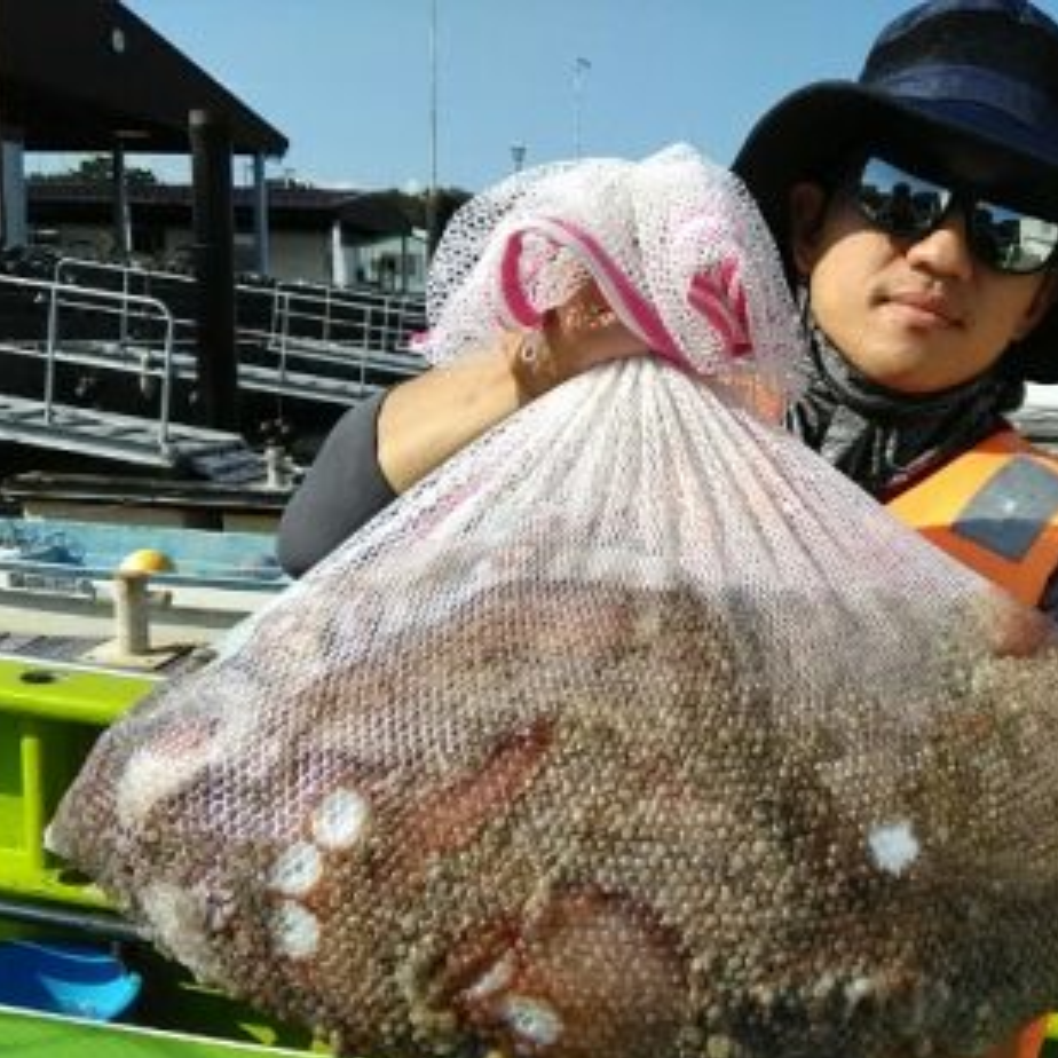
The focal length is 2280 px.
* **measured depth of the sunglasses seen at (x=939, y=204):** 1.48 m
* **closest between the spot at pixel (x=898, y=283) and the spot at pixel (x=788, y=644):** the spot at pixel (x=788, y=644)
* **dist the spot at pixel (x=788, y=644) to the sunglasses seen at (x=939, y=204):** 0.38 m
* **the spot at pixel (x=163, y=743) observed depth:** 1.24 m
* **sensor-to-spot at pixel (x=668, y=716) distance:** 1.20 m
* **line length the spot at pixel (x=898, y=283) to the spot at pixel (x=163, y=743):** 0.56 m
